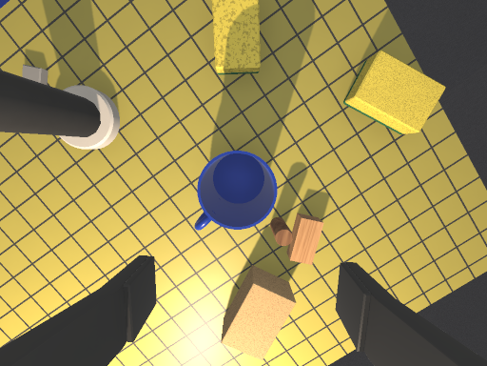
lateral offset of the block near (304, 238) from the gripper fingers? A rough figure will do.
Right: 0.09 m.

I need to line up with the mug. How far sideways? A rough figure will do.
Left: 0.02 m.

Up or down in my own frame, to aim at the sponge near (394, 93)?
Up.

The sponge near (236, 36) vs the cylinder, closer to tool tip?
The cylinder.

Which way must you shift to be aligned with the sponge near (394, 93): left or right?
Right.

